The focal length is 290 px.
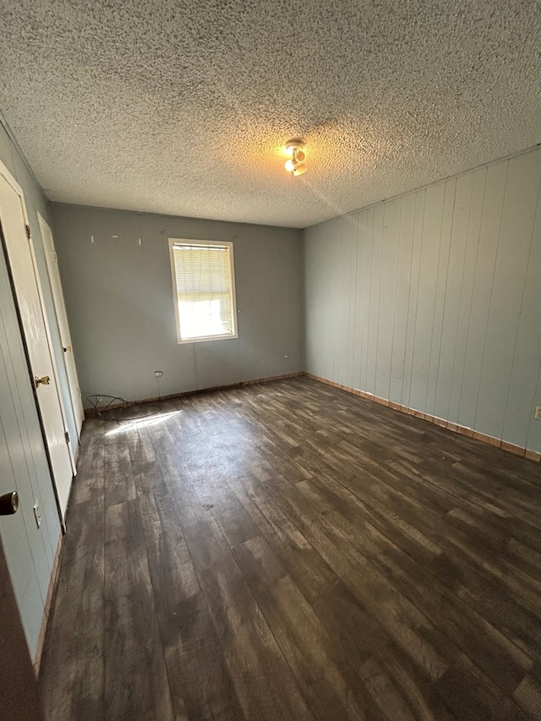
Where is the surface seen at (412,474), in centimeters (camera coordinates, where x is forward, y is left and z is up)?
(226, -111, -89)

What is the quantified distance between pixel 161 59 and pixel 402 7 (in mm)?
1006

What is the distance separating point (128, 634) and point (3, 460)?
2.93ft

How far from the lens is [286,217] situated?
159 inches

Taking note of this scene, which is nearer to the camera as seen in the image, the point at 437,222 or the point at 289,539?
the point at 289,539

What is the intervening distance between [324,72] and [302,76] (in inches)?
4.2

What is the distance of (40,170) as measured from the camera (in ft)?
7.86

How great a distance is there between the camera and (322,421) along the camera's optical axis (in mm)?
3271

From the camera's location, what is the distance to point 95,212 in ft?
11.2

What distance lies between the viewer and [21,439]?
4.33 feet

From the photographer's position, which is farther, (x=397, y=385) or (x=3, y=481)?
(x=397, y=385)

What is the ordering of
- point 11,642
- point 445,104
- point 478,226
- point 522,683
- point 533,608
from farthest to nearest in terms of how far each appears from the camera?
1. point 478,226
2. point 445,104
3. point 533,608
4. point 522,683
5. point 11,642

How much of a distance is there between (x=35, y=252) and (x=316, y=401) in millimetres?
3252

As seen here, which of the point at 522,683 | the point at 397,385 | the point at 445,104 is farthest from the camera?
the point at 397,385

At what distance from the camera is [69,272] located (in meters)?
3.37

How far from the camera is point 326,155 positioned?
2.22 m

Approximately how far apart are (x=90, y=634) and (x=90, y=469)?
1460 mm

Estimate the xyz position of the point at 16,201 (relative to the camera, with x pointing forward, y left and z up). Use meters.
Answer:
(1.81, 1.59, 0.99)

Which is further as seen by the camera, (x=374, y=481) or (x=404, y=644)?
(x=374, y=481)

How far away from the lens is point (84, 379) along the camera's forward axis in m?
3.59

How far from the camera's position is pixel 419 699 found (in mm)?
1007

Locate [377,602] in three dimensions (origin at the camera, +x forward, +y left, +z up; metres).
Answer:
(1.33, -0.49, -1.11)

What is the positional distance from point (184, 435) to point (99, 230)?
2648mm
